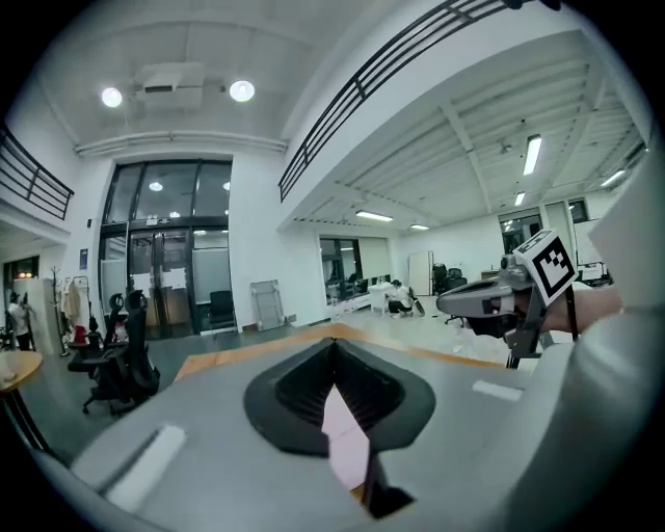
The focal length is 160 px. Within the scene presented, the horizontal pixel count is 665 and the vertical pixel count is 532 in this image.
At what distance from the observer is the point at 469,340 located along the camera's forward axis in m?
2.015

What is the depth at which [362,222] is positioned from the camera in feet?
16.988

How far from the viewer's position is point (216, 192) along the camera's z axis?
338.5cm

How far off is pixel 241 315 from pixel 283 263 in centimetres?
159.9

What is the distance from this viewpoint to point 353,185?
2684 millimetres

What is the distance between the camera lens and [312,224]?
4498 millimetres

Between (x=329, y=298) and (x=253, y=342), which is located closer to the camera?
(x=253, y=342)

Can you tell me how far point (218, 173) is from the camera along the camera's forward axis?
11.194 feet

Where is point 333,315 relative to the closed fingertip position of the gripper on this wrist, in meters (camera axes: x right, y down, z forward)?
(0.054, 1.422, 4.197)

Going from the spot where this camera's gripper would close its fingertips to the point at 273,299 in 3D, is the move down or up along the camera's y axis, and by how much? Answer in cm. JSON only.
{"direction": "down", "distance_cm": 81.4}

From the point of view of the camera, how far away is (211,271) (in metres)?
3.242

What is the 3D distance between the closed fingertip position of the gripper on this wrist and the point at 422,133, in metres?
2.405

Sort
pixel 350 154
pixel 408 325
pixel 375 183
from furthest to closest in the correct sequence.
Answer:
pixel 408 325 → pixel 375 183 → pixel 350 154

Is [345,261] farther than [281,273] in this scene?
Yes

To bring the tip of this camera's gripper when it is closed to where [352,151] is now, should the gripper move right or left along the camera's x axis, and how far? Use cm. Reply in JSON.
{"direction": "right", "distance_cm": 23.2}

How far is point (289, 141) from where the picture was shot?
377.5 centimetres

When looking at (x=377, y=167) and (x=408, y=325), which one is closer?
(x=377, y=167)

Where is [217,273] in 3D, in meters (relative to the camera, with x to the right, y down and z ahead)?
(-2.730, 0.254, 3.311)

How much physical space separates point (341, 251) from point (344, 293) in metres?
1.428

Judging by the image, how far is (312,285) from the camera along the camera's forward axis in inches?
168.69

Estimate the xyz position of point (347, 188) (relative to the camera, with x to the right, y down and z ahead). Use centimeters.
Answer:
(30.1, -134.8, 265.9)

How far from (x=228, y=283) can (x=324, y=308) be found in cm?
265.7

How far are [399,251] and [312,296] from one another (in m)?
4.703

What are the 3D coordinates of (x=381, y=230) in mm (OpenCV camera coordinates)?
(2118, -1381, 6268)

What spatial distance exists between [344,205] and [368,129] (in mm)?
2247

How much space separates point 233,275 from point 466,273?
7290 millimetres

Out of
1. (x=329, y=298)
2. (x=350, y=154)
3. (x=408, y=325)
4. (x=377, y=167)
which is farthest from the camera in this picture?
(x=329, y=298)
